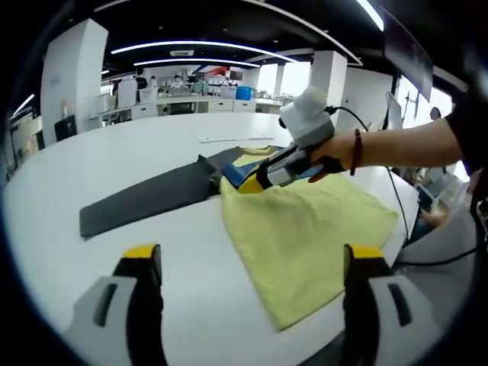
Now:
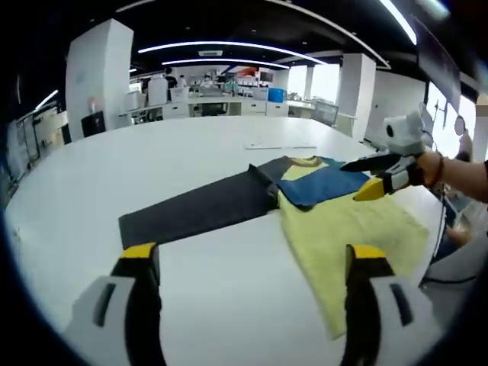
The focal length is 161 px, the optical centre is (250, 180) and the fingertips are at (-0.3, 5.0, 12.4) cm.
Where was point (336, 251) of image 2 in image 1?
[281, 235]
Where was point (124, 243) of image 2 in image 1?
[81, 232]
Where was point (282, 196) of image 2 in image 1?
[225, 182]
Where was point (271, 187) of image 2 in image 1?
[214, 174]
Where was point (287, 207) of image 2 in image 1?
[228, 192]
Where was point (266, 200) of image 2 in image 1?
[207, 186]
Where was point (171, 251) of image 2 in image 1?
[118, 235]
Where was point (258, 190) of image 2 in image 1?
[203, 177]
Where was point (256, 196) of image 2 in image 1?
[199, 183]
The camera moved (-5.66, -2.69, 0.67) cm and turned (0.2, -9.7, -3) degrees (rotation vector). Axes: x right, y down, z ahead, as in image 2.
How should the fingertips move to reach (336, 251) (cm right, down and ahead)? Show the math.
Same point in image 1: (281, 235)
Lens distortion: too large to triangulate
Depth ≈ 20.6 cm
Right of the camera ≈ 13.3 cm
Down from the camera ≈ 11.0 cm
From the fingertips = (right, down, depth) - fingertips = (13.3, 11.0, 20.6) - (-0.3, 5.0, 12.4) = (13.6, 6.0, 8.2) cm
Would the fingertips close on that exact spot? no
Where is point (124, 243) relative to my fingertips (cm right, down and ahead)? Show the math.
Same point in image 1: (81, 232)
Lens distortion: large, but it has little effect on this depth
Without the rotation = (81, 232) rotated by (-0.2, 9.7, 3) degrees = (128, 218)
Disparity in y = 218 - 243 = -25 px
Pixels from centre = 218 - 180 = 38 px
Depth = (focal length * move down - pixels from centre * move ahead) / disparity = (161 * (-2.69) - 38 * 0.67) / (-25) = (-433.09 - 25.46) / (-25) = -458.55 / (-25) = 18.3 cm
Right of the camera ≈ -20.2 cm
Down from the camera ≈ 10.1 cm
From the fingertips = (right, down, depth) - fingertips = (-20.2, 10.1, 18.3) - (-0.3, 5.0, 12.4) = (-19.9, 5.1, 5.9) cm
Would the fingertips close on that exact spot? no
